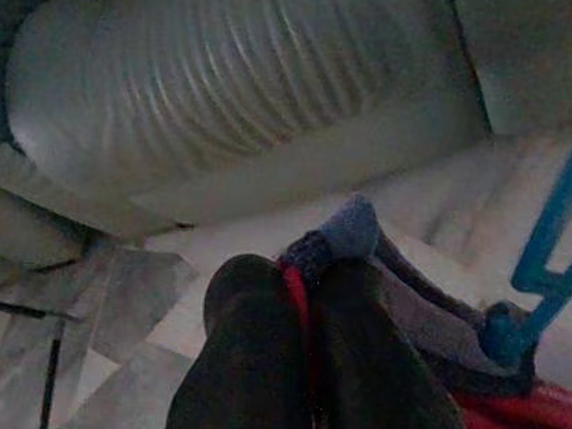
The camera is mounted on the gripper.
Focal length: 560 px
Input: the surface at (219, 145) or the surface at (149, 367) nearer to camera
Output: The surface at (219, 145)
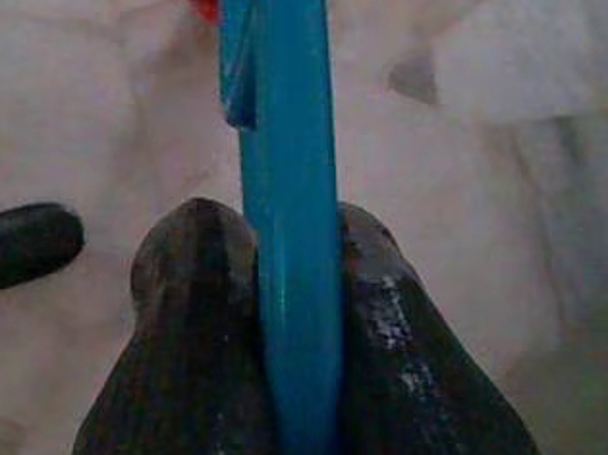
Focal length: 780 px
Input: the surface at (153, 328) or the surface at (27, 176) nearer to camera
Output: The surface at (153, 328)
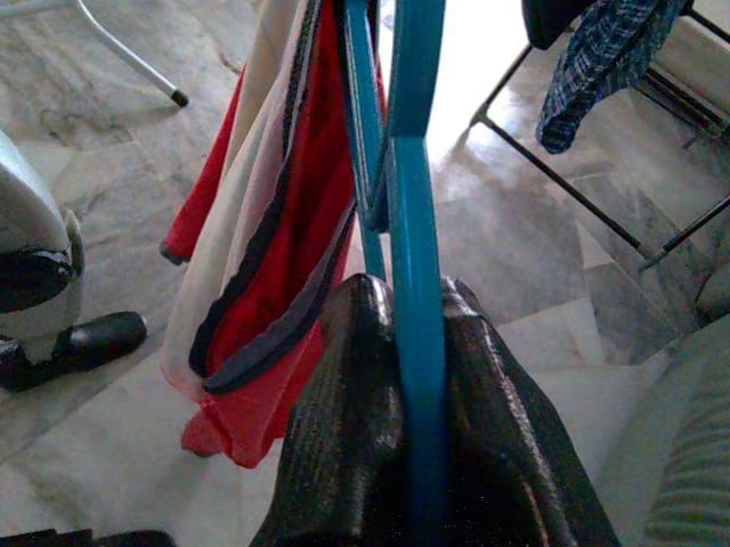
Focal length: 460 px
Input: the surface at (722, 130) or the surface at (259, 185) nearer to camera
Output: The surface at (259, 185)
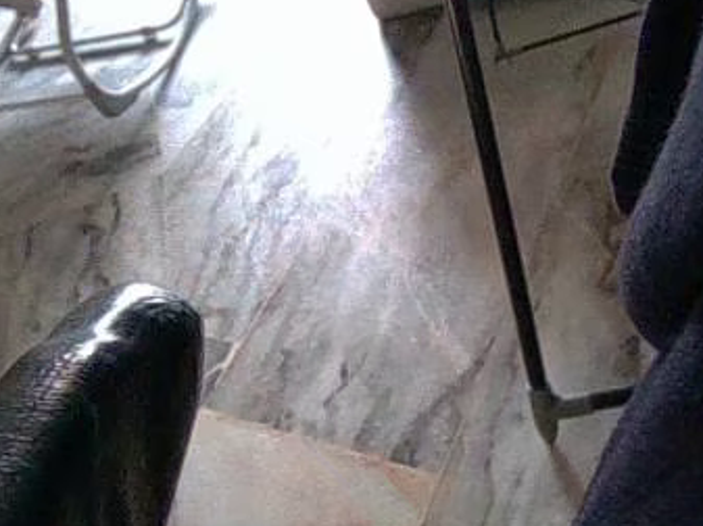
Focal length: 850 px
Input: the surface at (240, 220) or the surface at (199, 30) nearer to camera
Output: The surface at (240, 220)
